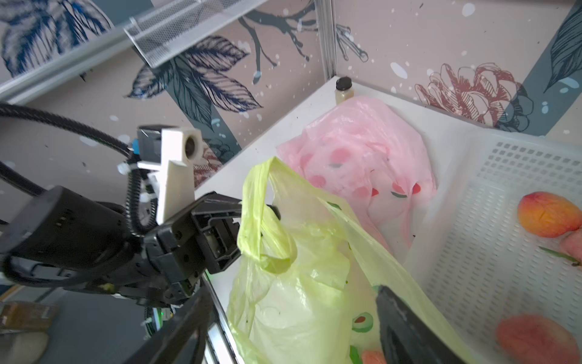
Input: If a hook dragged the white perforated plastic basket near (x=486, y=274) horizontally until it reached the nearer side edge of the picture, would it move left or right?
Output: right
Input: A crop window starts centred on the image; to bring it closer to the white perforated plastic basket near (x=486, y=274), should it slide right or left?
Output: right
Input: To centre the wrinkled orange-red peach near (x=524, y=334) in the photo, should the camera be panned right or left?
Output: right
